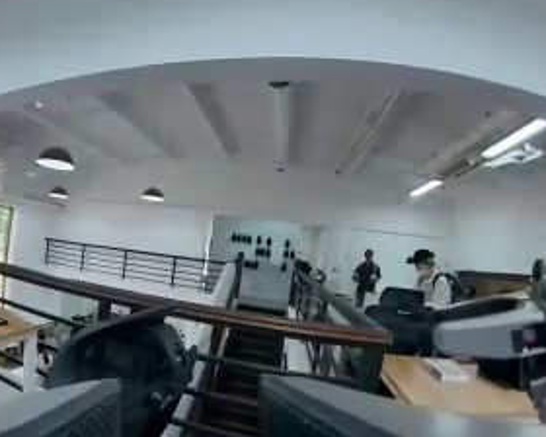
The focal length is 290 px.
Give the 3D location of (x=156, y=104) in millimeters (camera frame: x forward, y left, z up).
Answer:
(4884, 2007, 2125)

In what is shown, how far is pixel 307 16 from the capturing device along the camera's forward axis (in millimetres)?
1312

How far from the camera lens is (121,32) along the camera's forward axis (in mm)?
1357

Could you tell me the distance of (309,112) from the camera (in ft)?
16.665

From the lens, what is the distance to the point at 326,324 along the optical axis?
121.7cm

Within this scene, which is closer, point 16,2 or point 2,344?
point 2,344

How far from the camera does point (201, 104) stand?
4847 millimetres

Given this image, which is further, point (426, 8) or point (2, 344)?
point (426, 8)

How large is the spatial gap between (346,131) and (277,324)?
5112 millimetres

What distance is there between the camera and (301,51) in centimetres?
129.1

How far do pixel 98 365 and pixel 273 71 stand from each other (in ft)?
4.703

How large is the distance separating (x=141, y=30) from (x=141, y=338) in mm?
1613

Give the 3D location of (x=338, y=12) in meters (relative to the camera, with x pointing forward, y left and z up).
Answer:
(1.306, -0.355, 0.977)

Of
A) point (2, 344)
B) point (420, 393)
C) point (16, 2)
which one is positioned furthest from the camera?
point (16, 2)

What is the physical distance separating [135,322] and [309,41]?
4.522ft

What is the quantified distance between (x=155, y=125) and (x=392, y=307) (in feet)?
18.524

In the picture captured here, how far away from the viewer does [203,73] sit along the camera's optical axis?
141.5 cm

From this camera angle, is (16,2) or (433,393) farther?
(16,2)

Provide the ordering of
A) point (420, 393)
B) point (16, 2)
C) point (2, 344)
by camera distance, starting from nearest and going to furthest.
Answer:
point (2, 344) → point (420, 393) → point (16, 2)

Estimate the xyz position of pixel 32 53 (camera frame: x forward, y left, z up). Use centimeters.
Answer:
(139.4, 150.5, 116.4)

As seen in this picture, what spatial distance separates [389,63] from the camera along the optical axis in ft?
4.159

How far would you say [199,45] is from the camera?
4.328ft

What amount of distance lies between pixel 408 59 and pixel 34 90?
210.7 centimetres
